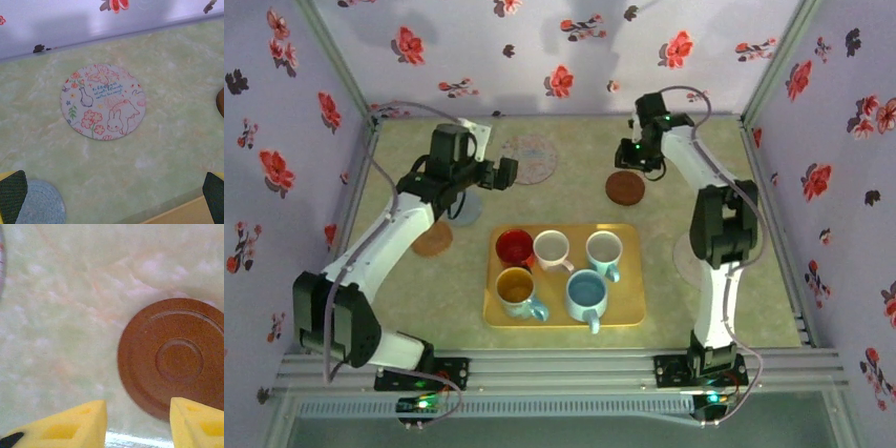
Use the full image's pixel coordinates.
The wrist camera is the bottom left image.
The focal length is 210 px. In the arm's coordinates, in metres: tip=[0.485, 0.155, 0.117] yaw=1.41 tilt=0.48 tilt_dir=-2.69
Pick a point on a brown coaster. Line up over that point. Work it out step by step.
Brown coaster: pixel (182, 358)
Spot straight below the gripper: (168, 363)
Error right in the image: about 0.012 m
Error up in the image: about 0.005 m
Image right, in the arm's axes = (cos(yaw), sin(yaw)) = (cos(1.41), sin(1.41)) = (0.160, 0.987)
Image up, in the arm's axes = (-sin(yaw), cos(yaw)) = (-0.987, 0.160)
Move = error right * image right + error up * image up = 0.012 * (0.160, 0.987) + 0.005 * (-0.987, 0.160) = (-0.003, 0.013) m
Target = tip + move = (0.485, 0.155) + (-0.003, 0.013) = (0.482, 0.168) m
Distance to move = sqrt((-0.003)^2 + 0.013^2) = 0.013 m
Already lined up (within 0.02 m)? 0.013 < 0.02, so yes
